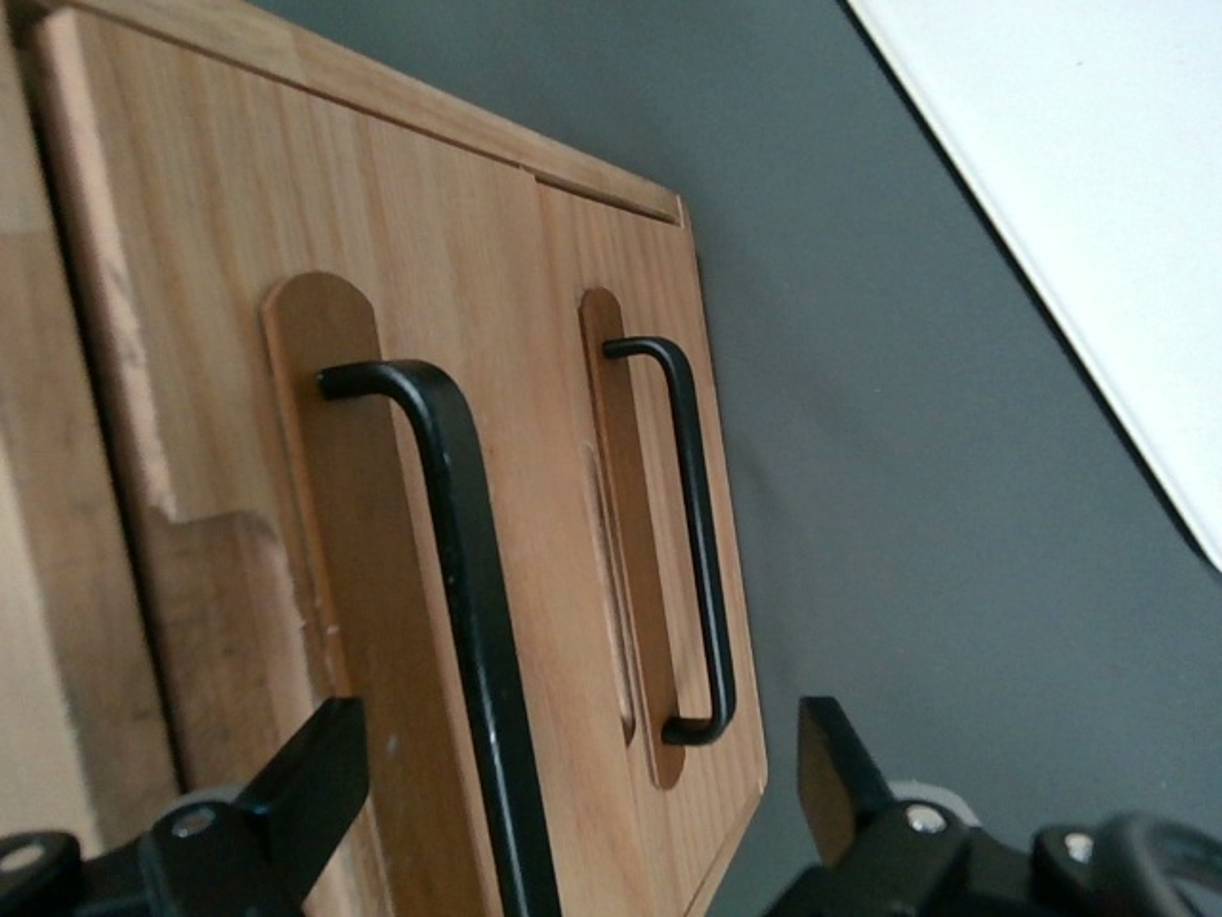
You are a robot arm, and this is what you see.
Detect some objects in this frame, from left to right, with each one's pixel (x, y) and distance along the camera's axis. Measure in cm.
1. wooden cabinet: [84, 738], 11.9 cm
2. wooden cabinet: [207, 159], 14.8 cm
3. white panel: [1089, 132], 31.7 cm

